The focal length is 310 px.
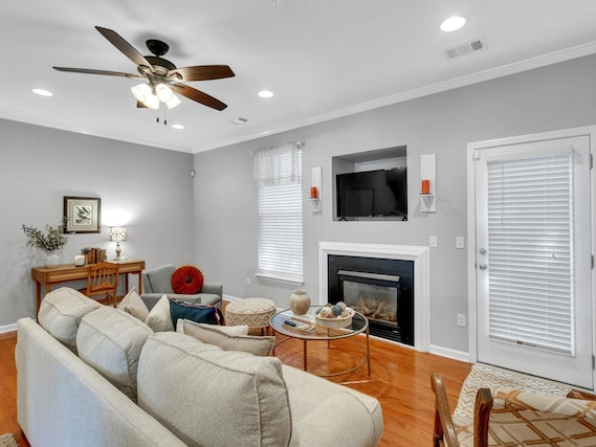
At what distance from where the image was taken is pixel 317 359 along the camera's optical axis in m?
3.07

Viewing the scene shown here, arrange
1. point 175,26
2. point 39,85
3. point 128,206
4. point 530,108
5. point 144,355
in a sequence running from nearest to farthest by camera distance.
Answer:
point 144,355 < point 175,26 < point 530,108 < point 39,85 < point 128,206

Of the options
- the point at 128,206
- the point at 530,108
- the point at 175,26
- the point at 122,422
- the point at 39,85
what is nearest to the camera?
the point at 122,422

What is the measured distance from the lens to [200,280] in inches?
153

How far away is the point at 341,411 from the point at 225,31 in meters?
2.49

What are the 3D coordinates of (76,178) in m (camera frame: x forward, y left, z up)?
(4.52, 3.15, 0.64)

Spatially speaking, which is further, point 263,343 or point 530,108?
point 530,108

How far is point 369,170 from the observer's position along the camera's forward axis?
4.10m

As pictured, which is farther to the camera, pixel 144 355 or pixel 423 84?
pixel 423 84

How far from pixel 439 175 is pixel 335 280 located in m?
1.72

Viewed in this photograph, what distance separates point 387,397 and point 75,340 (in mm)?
2127

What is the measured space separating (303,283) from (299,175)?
1468 millimetres

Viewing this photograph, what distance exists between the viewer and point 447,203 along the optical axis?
3.08 meters

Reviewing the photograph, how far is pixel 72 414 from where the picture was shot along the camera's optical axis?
1.28m

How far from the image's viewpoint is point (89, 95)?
3.37 m

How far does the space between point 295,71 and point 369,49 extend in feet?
2.28

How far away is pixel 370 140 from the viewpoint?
142 inches

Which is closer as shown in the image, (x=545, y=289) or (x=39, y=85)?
(x=545, y=289)

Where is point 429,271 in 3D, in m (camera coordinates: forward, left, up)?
(3.19, -1.36, -0.50)

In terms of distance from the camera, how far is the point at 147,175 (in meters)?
5.28

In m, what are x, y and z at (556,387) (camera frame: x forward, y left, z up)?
(2.45, -2.06, -1.31)

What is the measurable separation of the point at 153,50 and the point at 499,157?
9.92 ft

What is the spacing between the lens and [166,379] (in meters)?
1.06
